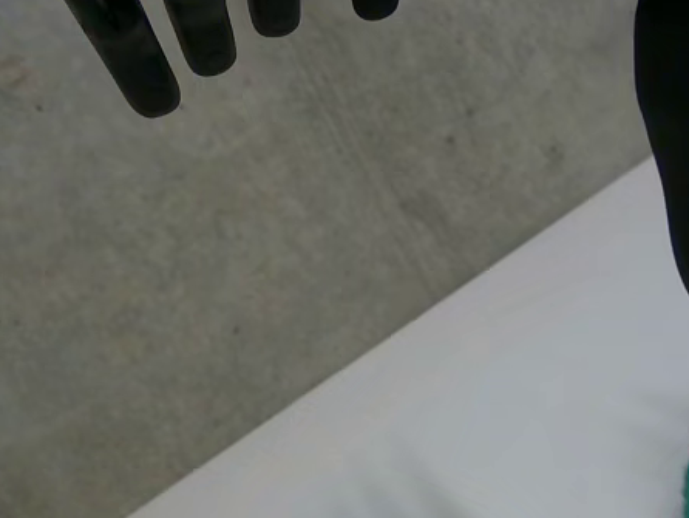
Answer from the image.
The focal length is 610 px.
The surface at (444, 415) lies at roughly 0.464 m from the camera.
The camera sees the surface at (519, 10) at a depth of 0.678 m.
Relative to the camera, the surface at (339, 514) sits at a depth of 0.423 m.
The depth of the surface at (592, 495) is 0.319 m.
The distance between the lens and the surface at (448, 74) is 0.667 m.
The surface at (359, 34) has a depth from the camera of 0.636 m.
